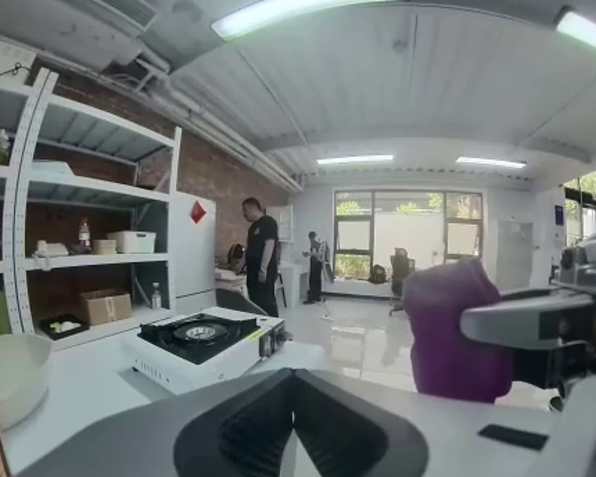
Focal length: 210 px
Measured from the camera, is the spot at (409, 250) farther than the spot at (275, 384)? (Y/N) Y
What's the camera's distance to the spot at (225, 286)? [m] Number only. 2.24
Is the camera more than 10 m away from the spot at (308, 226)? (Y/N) N
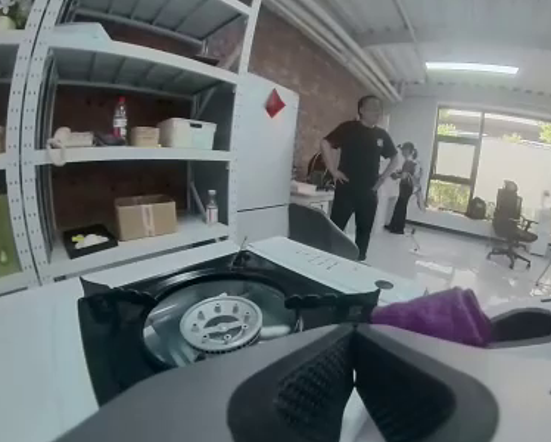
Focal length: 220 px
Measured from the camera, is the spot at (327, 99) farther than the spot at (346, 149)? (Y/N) Y
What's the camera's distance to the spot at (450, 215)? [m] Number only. 3.40
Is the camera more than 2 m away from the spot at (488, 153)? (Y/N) Y
